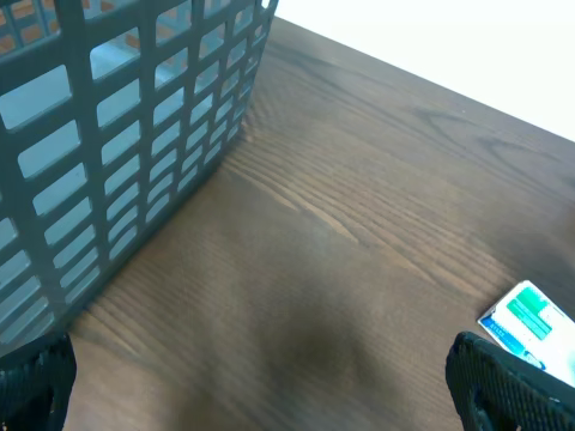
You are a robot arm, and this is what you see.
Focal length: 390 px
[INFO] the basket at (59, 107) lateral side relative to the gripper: left
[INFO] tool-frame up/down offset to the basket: up 0.048 meters
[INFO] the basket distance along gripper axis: 0.064 meters
